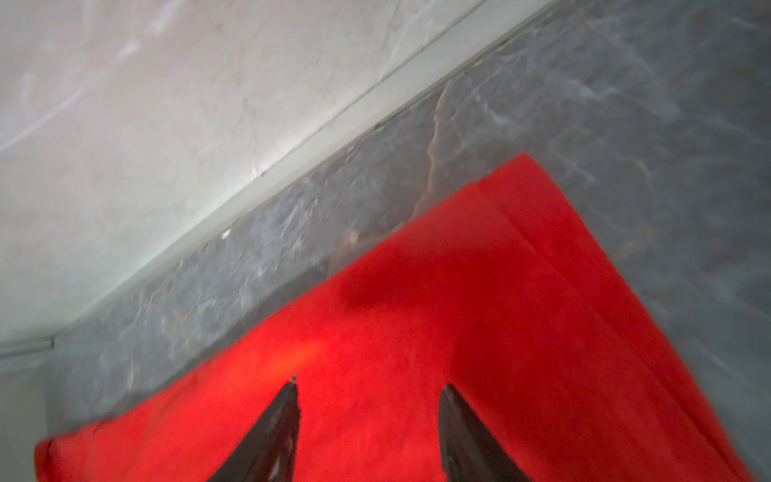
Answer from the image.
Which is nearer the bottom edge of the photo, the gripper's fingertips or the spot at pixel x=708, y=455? The spot at pixel x=708, y=455
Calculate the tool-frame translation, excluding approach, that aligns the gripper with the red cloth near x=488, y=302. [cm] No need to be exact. Right 5 cm / up 2 cm
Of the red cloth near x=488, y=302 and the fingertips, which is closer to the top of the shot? The red cloth near x=488, y=302
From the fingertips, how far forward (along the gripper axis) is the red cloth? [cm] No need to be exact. 2 cm
